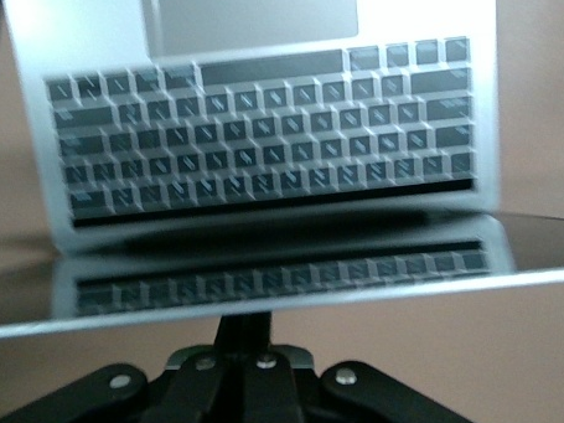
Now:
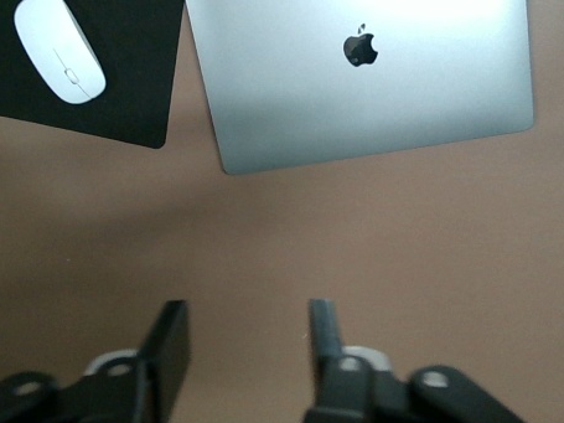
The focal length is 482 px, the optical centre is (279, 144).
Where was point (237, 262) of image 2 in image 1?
[75, 377]
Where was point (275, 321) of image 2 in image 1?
out of view
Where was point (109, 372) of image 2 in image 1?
on the gripper
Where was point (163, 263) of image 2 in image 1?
out of view
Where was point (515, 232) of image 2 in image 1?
[468, 346]
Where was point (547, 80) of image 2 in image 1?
[517, 138]
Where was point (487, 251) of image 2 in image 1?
[430, 370]
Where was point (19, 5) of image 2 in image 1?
out of view
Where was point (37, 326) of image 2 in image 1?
out of view
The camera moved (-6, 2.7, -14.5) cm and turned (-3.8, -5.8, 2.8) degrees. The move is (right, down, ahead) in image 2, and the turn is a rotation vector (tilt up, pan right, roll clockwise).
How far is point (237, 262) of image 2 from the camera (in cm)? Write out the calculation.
Same point in image 1: (75, 377)
Lens distortion: small
Corrected for the turn = (75, 377) rotated by (3.8, 5.8, -2.8) degrees = (145, 339)
Disparity in x = 145 - 237 = -92 px
Pixels from centre = 145 - 279 = -134 px
Depth = (focal length × move right - pixels from centre × move ahead) / disparity = (482 × (-6) - (-134) × (-14.5)) / (-92) = (-2892 - 1943) / (-92) = -4835 / (-92) = 52.6 cm
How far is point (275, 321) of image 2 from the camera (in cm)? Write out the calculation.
Same point in image 1: out of view, so can't triangulate
Depth by eye ≈ 53.5 cm
